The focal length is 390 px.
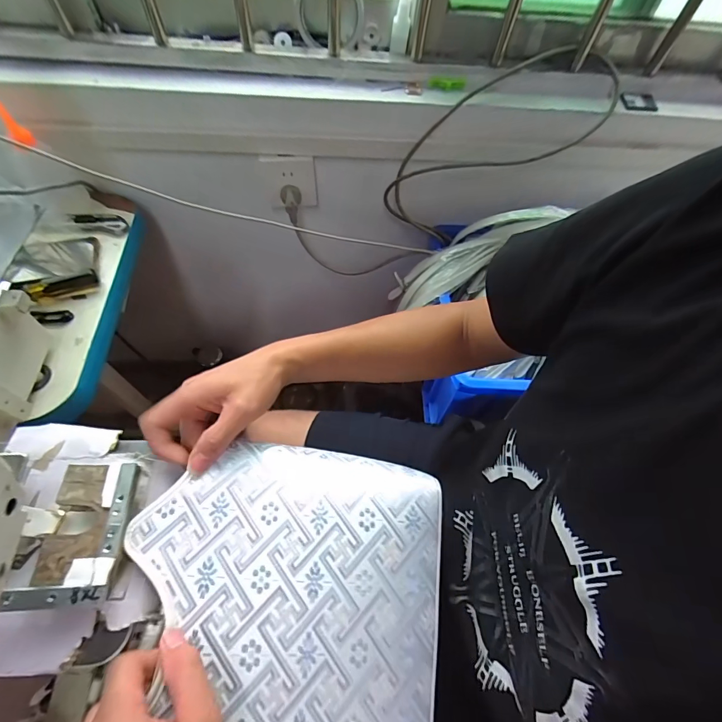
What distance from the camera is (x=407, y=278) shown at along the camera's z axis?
2.449 ft

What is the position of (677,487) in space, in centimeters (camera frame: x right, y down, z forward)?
(16.1, 6.5, 19.7)

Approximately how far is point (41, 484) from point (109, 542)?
0.334 feet

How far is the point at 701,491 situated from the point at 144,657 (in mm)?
360

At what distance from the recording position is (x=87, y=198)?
65.0cm

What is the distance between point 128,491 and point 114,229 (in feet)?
1.604

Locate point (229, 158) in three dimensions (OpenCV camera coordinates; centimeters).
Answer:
(-20.6, -31.7, 60.4)

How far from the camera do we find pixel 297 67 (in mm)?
555

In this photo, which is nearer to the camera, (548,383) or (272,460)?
(548,383)

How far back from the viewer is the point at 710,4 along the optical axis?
530mm

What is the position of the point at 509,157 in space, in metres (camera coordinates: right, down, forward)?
(0.234, -0.322, 0.610)

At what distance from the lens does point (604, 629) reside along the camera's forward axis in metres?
0.220

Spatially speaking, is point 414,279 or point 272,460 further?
point 414,279

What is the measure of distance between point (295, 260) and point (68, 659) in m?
0.599

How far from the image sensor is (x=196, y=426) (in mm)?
360

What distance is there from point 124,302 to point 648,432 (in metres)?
0.742

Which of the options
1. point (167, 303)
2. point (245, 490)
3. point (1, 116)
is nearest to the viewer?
point (245, 490)

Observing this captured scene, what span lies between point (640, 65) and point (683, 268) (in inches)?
24.36

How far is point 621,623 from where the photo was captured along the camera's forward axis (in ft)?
0.694

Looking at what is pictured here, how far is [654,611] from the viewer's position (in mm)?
198

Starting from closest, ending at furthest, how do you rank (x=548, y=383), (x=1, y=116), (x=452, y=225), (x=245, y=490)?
(x=548, y=383) → (x=245, y=490) → (x=1, y=116) → (x=452, y=225)

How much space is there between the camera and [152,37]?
20.19 inches

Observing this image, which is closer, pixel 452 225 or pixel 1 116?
pixel 1 116
